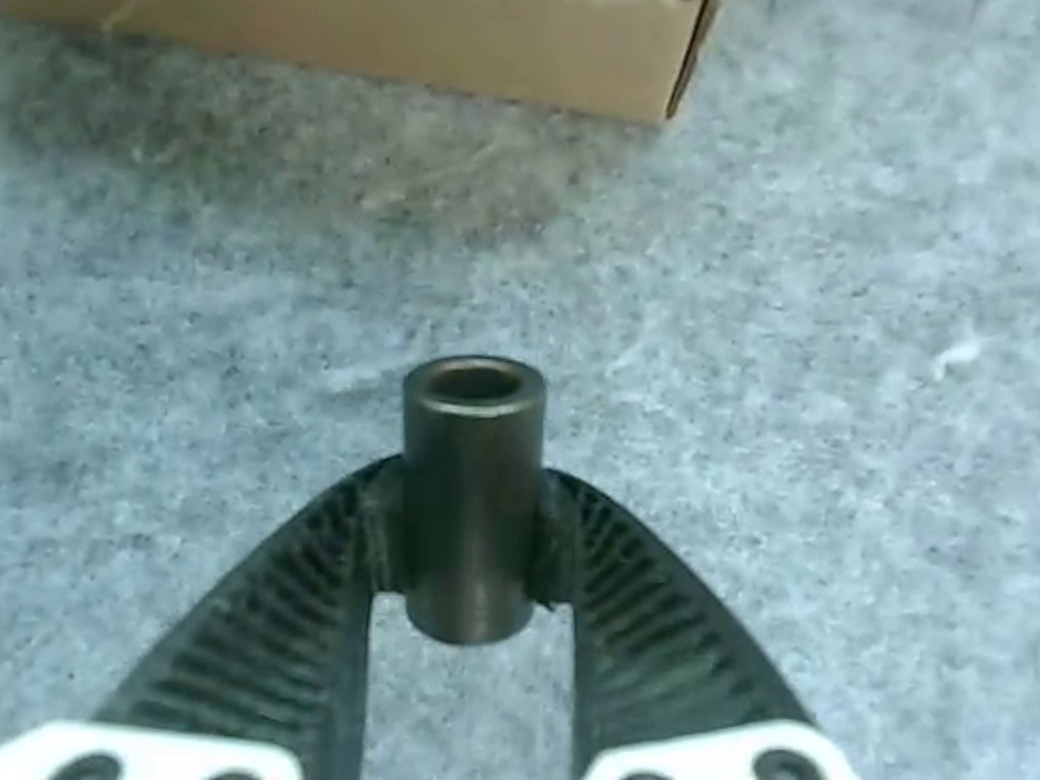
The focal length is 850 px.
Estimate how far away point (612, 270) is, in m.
0.163
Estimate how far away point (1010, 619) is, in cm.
15.3
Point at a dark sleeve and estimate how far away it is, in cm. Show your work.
Position in the image: (469, 486)
Edges: (473, 644), (476, 356)
Apparent span = √((476 − 473)² + (644 − 356)²) = 288 px
Physical span ≈ 3.9 cm
Depth = focal length × physical span / apparent span = 850 × 3.9 / 288 = 11.5 cm
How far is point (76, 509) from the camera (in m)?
0.165
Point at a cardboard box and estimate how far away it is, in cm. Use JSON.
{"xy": [458, 31], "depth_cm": 13.7}
